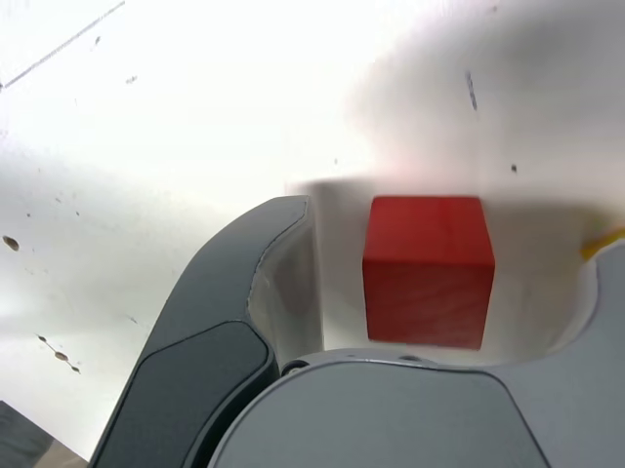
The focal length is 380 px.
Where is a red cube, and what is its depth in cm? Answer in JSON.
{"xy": [428, 260], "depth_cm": 11.6}
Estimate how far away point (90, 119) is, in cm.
16.0
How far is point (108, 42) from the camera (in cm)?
13.8
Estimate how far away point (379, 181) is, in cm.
14.7
